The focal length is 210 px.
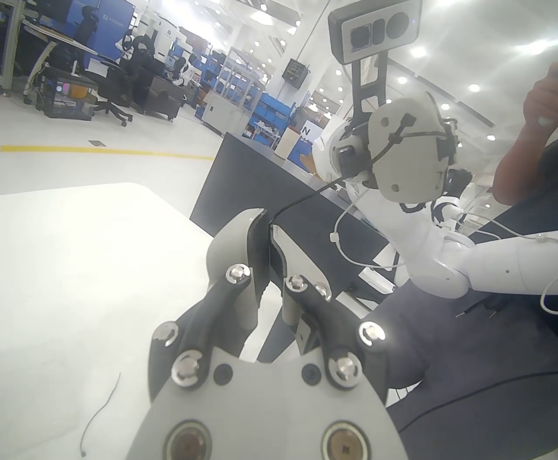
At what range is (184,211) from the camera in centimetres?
196.5

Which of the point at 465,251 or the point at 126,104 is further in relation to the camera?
the point at 126,104

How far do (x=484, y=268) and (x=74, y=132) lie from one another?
311.0 centimetres

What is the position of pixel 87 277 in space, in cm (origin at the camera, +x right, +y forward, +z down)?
(-32.3, 34.9, 8.3)

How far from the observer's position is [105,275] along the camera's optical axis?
1.216ft

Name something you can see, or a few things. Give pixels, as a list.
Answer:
- loose black strand [101, 410]

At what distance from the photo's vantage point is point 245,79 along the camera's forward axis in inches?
190.75

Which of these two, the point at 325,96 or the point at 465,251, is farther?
the point at 325,96

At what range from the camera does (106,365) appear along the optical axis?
0.878 ft

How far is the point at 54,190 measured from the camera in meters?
0.453

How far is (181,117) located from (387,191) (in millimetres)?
5790

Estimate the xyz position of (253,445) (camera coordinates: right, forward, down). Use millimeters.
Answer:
(-4, 46, 51)

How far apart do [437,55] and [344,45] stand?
238.88 inches

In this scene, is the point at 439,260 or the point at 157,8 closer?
the point at 439,260

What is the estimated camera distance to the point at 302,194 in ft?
2.431

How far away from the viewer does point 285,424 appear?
5.0 cm

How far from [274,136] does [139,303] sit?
18.147 ft

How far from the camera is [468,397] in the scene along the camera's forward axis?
0.301 m
